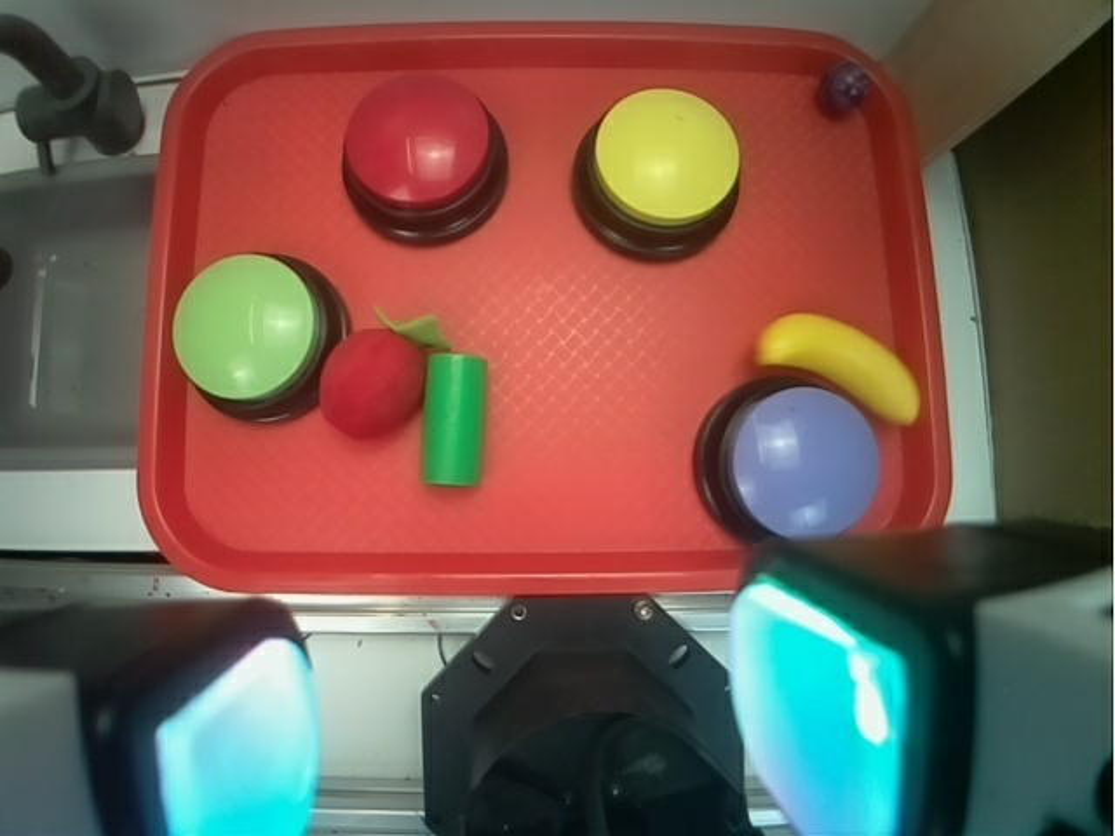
If I tell you to grab whichever is farther left in the image, which do you take, the yellow button at (664, 157) or the banana toy at (842, 359)?
=> the yellow button
If the wrist rolled 180 degrees so the camera is upside down, would the red strawberry toy at (370, 382) show up to the right or left of the blue button at (805, 457)?
=> right
If the image were rotated 180 degrees, which side would the blue button at (805, 457) be on, right or left?
=> left
Cropping steadily from the left border, which object starts losing pixels first: the green button at (248, 328) or the red button at (418, 143)?
=> the green button
